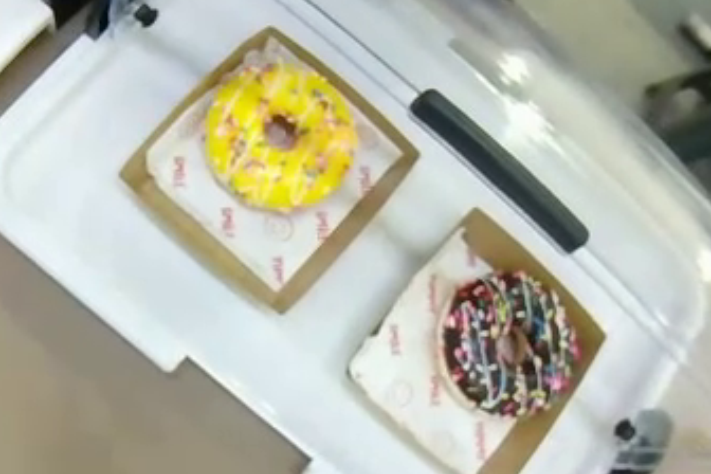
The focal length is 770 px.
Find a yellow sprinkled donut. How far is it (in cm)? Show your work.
Pixel: (280, 128)
Endpoints: (208, 137), (356, 137)
Size in the image = 356 - 208 = 148 px
Actual size: about 9.2 cm
Depth = focal length * actual size / size in the image = 770 * 9.2 / 148 = 47.9 cm
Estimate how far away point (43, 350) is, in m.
0.452
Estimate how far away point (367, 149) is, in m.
0.492
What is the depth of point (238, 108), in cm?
45.5
